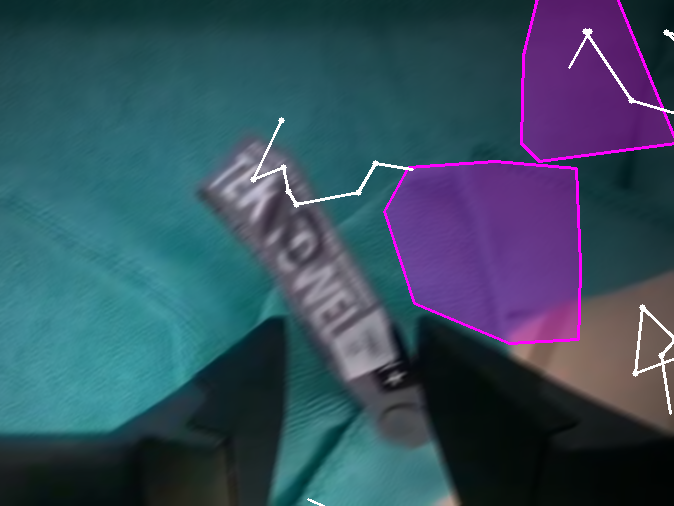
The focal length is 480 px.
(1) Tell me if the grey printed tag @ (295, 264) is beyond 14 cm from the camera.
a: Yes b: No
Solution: b
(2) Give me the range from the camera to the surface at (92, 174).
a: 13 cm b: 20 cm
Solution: a
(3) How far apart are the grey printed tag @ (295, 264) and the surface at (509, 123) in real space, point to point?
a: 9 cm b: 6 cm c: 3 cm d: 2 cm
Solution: a
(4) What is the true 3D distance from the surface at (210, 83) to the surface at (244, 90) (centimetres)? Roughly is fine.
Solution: 1 cm.
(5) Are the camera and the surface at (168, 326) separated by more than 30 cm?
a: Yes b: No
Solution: b
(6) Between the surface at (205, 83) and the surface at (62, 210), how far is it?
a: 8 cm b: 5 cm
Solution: b
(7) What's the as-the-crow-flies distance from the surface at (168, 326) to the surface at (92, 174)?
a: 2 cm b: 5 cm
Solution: b
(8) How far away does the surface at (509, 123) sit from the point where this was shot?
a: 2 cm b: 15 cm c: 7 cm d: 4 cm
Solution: b
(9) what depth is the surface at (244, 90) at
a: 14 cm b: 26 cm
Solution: a
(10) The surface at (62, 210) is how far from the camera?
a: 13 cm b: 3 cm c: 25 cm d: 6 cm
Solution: a
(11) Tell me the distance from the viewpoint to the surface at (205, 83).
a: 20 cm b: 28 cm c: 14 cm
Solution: c
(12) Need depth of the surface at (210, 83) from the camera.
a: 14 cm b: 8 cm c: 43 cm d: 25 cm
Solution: a
